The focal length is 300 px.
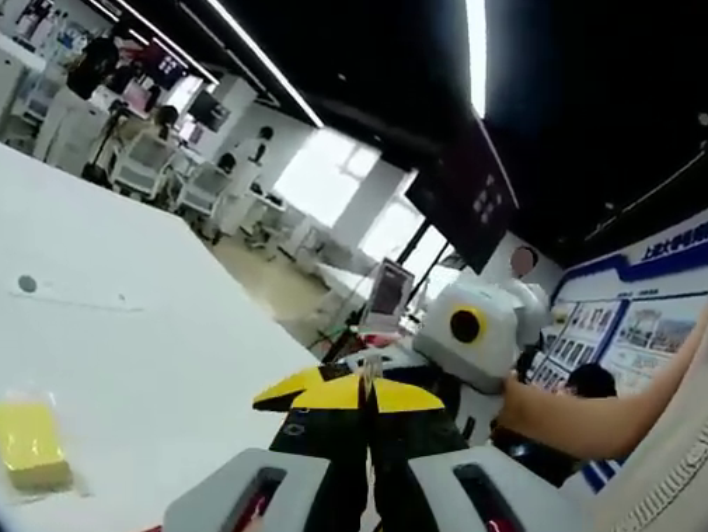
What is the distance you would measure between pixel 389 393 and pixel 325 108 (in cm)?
563.8

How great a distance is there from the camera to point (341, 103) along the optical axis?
4.384m

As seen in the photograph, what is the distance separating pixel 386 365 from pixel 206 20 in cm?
595.6

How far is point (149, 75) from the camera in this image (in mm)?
2063

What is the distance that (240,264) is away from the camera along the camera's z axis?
3.622 meters

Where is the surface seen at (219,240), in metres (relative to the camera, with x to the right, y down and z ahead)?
(-1.839, -0.314, 3.752)

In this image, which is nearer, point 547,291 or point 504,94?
point 504,94

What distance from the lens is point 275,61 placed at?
3.720 m

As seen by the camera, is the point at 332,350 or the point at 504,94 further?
the point at 504,94

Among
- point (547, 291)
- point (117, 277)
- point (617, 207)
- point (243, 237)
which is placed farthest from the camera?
point (243, 237)

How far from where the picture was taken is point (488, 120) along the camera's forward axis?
2.518 meters

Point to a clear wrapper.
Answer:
[27,442]

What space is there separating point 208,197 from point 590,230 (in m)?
4.560

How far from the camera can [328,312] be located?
137.32 inches

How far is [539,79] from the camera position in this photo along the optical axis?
1.651 m

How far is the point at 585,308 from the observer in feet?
8.091

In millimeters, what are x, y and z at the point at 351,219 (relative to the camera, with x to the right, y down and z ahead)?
(-53, -834, 5323)

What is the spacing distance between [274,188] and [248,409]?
578.3 cm
